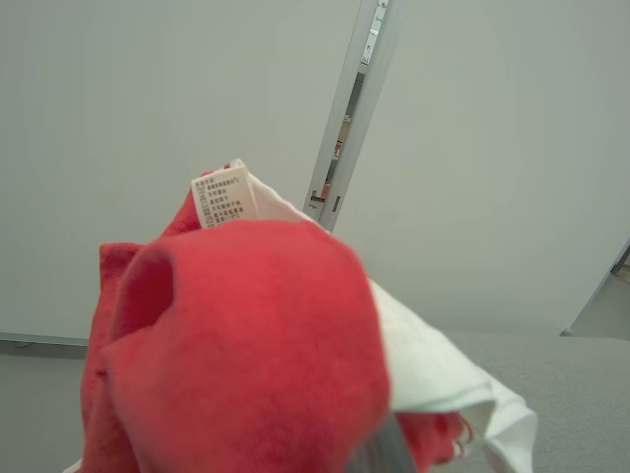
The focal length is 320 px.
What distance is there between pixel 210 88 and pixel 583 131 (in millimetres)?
858

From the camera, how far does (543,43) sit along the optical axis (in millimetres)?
663

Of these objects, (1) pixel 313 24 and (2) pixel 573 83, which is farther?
(2) pixel 573 83

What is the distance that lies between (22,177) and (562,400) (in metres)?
0.907

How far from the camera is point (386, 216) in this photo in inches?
29.44

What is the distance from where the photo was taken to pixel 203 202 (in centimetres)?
11.5

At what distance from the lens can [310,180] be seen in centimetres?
66.8

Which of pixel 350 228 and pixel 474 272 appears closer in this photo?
pixel 350 228

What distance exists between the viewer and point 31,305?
0.594 metres

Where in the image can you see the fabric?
[245, 341]

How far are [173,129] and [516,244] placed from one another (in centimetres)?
87.6

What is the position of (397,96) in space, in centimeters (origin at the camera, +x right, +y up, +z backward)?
(16.1, 27.6, -64.2)

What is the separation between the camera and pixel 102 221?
0.573m

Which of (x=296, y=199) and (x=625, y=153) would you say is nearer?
(x=296, y=199)

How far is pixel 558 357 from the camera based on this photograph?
576mm

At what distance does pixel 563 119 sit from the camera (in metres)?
0.762

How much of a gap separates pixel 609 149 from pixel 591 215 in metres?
0.182

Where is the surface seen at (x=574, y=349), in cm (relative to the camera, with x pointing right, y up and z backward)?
(48.4, -21.2, -62.1)
